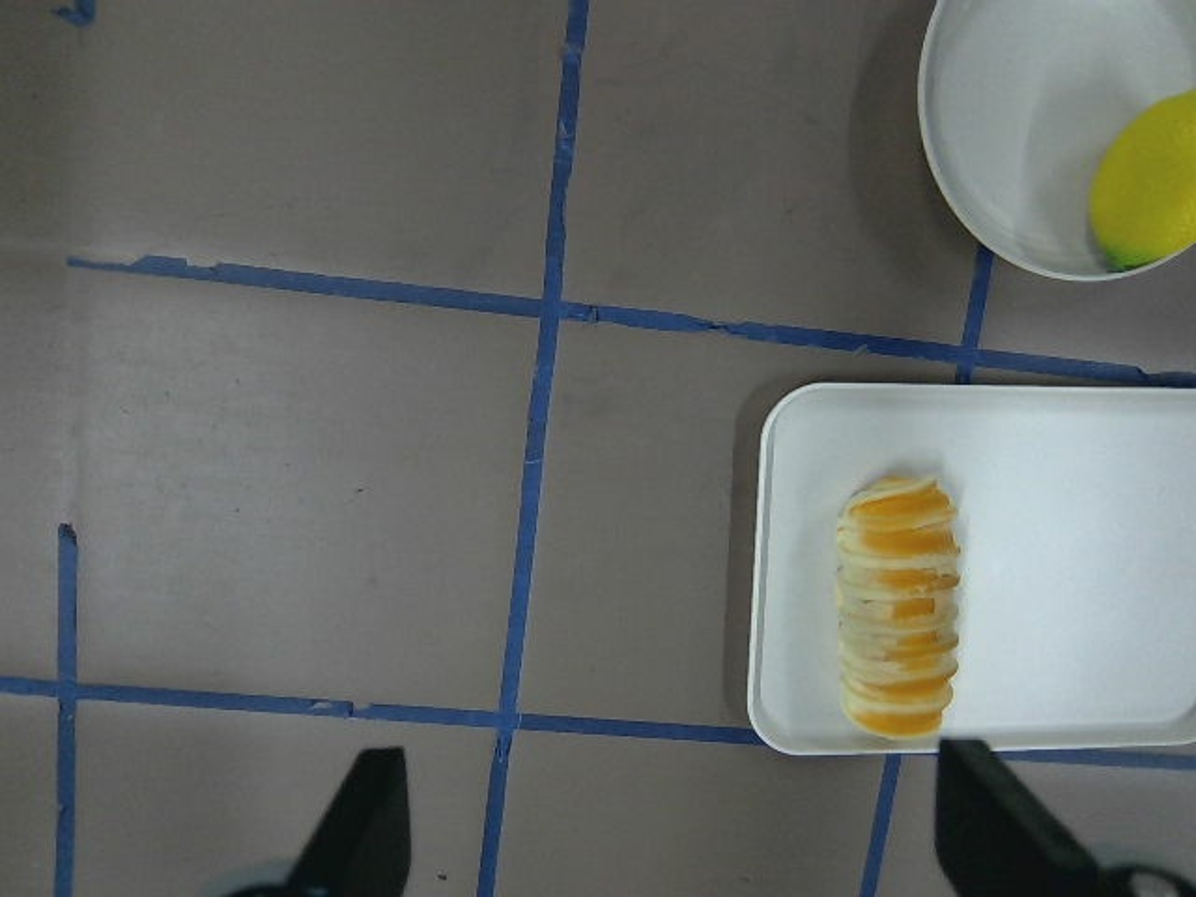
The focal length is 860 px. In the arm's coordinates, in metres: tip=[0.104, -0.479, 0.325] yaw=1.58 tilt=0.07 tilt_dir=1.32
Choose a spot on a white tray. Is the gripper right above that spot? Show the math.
White tray: pixel (1069, 484)
Where the gripper would land: (583, 487)
Error right in the image ≈ 0.288 m
Error up in the image ≈ -0.009 m
Image right, in the arm's axes = (cos(yaw), sin(yaw)) = (cos(1.58), sin(1.58)) = (-0.009, 1.000)
Image up, in the arm's axes = (-sin(yaw), cos(yaw)) = (-1.000, -0.009)
Move = error right × image right + error up × image up = 0.288 × (-0.009, 1.000) + (-0.009) × (-1.000, -0.009) = (0.006, 0.288) m
Target = tip + move = (0.104, -0.479) + (0.006, 0.288) = (0.110, -0.191) m
Length of the move = √(0.006² + 0.288²) = 0.288 m
Lined up (within 0.02 m)? 0.288 ≥ 0.02, so no
